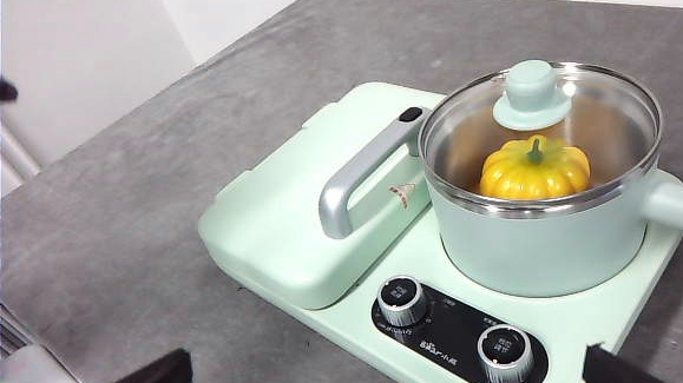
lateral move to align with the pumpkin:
10.7 centimetres right.
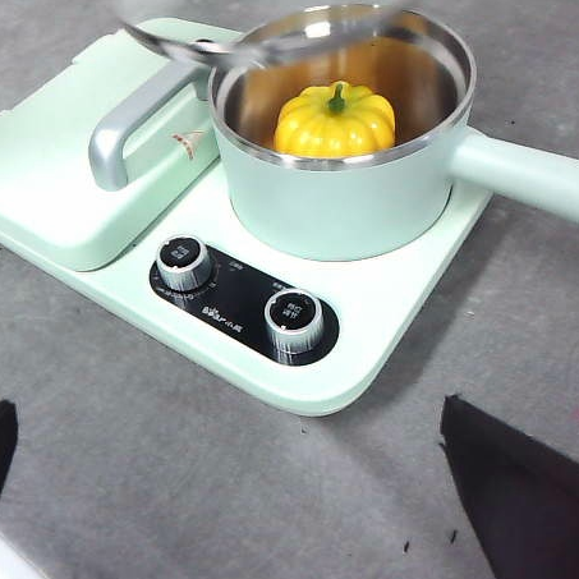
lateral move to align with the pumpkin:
7.0 centimetres right.
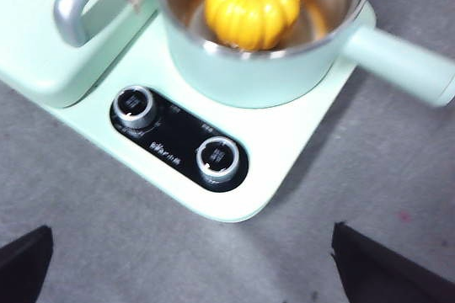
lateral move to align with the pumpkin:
4.8 centimetres right.
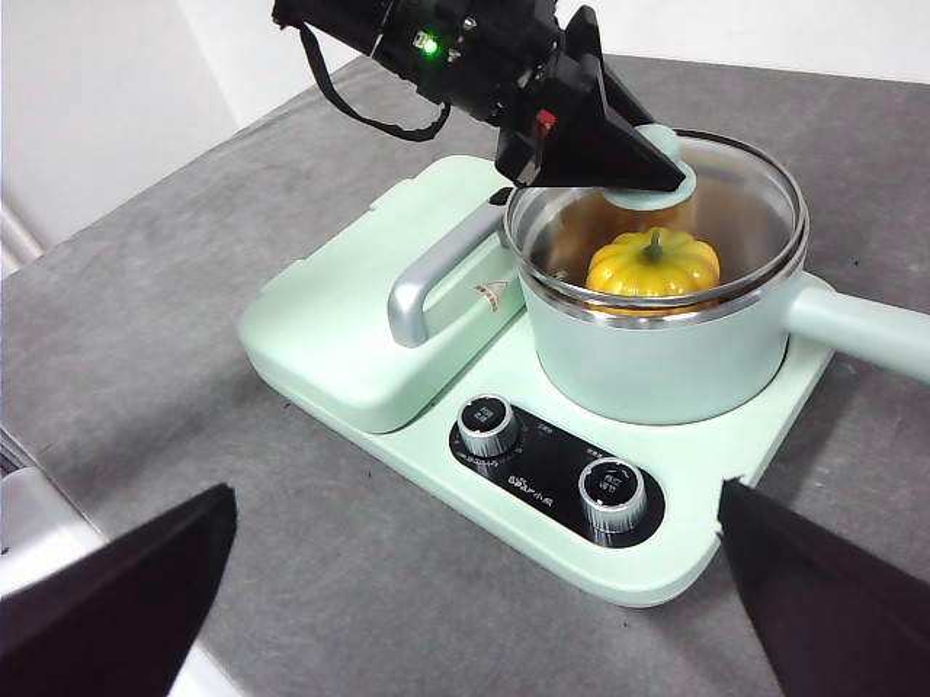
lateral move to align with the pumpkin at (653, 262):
10.6 centimetres right.
